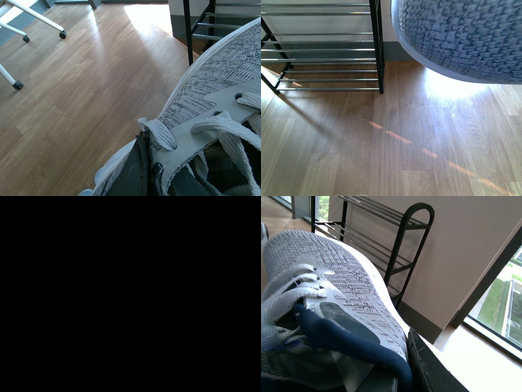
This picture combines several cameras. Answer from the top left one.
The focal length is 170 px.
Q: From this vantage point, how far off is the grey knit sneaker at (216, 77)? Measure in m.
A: about 0.095 m
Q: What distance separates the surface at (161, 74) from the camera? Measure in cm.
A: about 72.5 cm
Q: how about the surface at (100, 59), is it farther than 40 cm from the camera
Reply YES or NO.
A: YES
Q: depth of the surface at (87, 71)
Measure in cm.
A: about 93.5 cm
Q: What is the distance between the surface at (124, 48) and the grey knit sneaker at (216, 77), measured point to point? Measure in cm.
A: about 90.6 cm
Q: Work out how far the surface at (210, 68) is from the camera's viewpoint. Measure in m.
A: about 0.105 m
